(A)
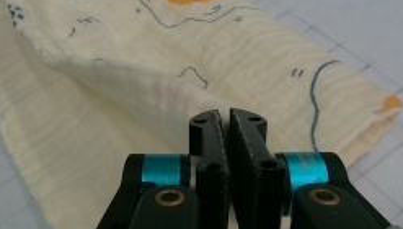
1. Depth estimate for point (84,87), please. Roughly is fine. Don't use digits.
twenty centimetres
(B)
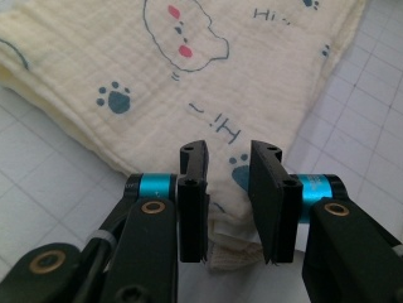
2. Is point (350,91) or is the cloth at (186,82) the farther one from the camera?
point (350,91)
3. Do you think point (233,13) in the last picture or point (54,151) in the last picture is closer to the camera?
point (54,151) in the last picture
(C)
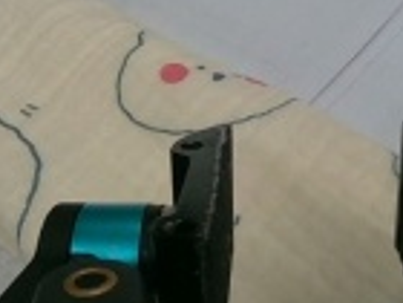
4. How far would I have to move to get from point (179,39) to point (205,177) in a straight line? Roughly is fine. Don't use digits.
thirteen centimetres
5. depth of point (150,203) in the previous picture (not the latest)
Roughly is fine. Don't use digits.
seven centimetres
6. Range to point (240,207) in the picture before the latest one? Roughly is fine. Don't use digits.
ten centimetres
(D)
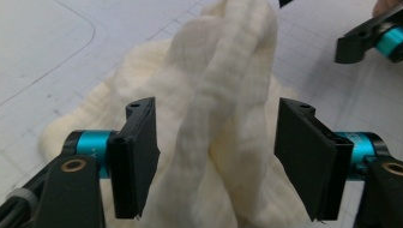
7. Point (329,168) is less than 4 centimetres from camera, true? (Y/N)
N
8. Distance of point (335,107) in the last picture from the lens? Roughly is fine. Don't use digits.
twenty-one centimetres
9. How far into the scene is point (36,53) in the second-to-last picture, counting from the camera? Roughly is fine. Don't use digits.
nineteen centimetres
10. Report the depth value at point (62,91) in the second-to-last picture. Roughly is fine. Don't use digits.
seventeen centimetres
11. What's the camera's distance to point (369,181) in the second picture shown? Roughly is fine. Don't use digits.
thirteen centimetres
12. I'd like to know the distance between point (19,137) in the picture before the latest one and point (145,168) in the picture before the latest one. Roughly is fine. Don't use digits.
four centimetres
